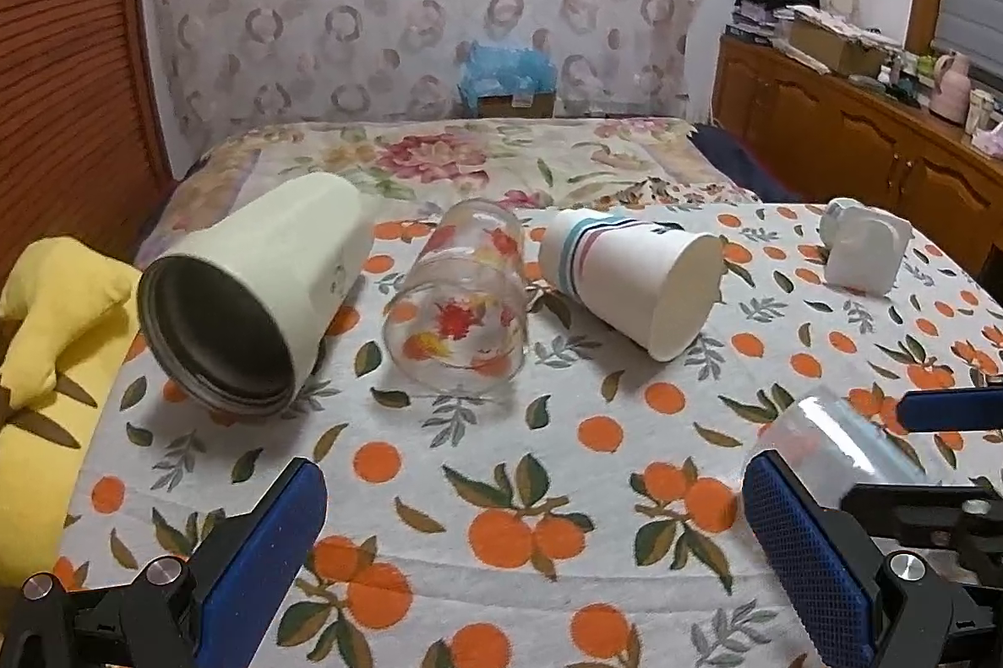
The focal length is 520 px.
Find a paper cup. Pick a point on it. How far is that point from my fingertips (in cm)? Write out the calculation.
Where the fingertips would meet: at (535, 449), depth ≈ 13.1 cm
Paper cup: at (635, 276), depth ≈ 24.3 cm
Ahead = object depth - fingertip depth = 24.3 - 13.1 = 11.2 cm
Right of the fingertips ≈ 4.7 cm
Down from the fingertips ≈ -5.2 cm
Distance = √(ahead² + right² + down²) = √(11.2² + 4.7² + (-5.2)²) = 13.2 cm
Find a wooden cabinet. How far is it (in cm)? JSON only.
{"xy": [875, 145], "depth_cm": 133.0}
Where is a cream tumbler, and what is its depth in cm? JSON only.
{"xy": [250, 289], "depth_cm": 17.8}
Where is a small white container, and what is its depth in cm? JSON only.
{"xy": [867, 247], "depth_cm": 32.6}
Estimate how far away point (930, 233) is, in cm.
117.2
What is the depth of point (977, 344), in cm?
29.8
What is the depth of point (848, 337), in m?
0.296
